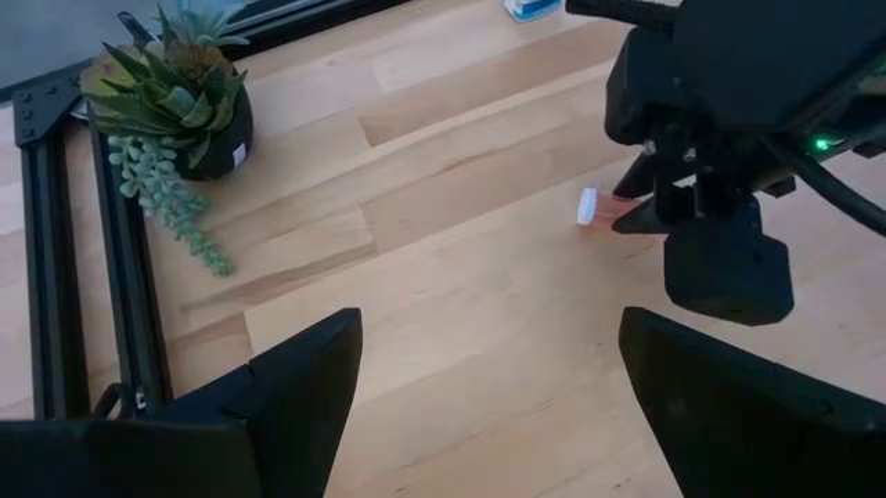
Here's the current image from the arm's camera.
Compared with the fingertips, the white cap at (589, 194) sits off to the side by 96 millimetres to the right.
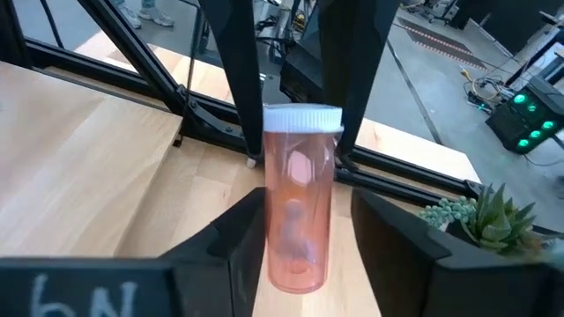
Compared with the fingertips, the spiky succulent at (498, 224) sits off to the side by 235 millimetres to the right.
